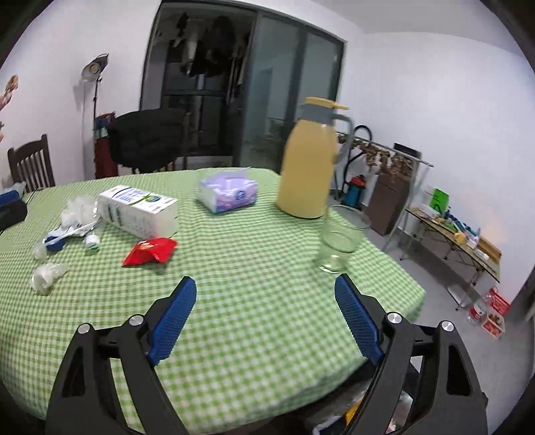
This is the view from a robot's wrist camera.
Q: Which of the yellow jug at pixel (311, 161) or the purple tissue pack at pixel (229, 194) does not have the other one to its left, from the camera's view?
[1] the purple tissue pack
[2] the yellow jug
A: 1
Q: Would it be wrong to call the purple tissue pack at pixel (229, 194) the larger one compared with the red snack wrapper at pixel (149, 251)?
[1] yes
[2] no
A: 2
Q: If the dark jacket at pixel (147, 137) tows the yellow jug at pixel (311, 161) behind it, which way is the pair heading in the image, right or left?
[1] right
[2] left
A: 2
Q: Which piece, right or left, would the purple tissue pack at pixel (229, 194) land in if the picture were sliced top to bottom at a point between the dark jacket at pixel (147, 137) and the purple tissue pack at pixel (229, 194)?
[1] left
[2] right
A: 2
Q: When grasped by the same hand, would the purple tissue pack at pixel (229, 194) stick out further from the fingers than the red snack wrapper at pixel (149, 251)?
[1] yes
[2] no
A: 1
Q: Does the red snack wrapper at pixel (149, 251) come before or after the image centre in a left-to-right scan?
[1] after
[2] before
A: 2
